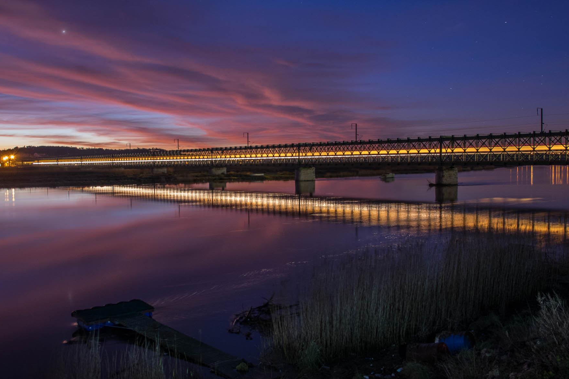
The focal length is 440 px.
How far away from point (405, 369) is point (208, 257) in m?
13.6

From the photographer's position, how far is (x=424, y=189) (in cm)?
7691

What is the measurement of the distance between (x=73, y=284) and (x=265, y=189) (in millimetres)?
63744

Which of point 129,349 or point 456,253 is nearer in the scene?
point 129,349

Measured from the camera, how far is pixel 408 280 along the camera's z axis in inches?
406

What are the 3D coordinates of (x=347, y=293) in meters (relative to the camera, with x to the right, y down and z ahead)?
(1.39, 2.30, 9.66)

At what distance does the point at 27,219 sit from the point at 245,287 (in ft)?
90.2

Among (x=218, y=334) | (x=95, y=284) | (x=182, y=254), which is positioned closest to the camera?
(x=218, y=334)

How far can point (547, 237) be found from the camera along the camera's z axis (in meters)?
23.1

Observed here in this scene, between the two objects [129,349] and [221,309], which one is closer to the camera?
[129,349]

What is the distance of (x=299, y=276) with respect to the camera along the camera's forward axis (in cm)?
1569

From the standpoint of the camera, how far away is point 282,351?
9.03 metres

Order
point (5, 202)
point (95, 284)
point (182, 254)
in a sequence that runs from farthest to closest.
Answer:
point (5, 202) > point (182, 254) > point (95, 284)

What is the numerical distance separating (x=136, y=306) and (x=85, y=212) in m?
31.0

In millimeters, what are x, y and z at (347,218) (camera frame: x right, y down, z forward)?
(5017, 2341, 35121)

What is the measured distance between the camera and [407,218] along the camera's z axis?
3483 cm

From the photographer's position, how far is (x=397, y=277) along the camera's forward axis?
1040cm

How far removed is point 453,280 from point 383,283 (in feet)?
7.30

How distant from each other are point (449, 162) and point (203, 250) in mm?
65738

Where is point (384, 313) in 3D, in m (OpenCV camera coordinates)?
(2.22, 2.75, 9.72)

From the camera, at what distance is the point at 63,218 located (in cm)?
3542

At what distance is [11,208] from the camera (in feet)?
138

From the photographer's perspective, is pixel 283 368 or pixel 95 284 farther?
pixel 95 284
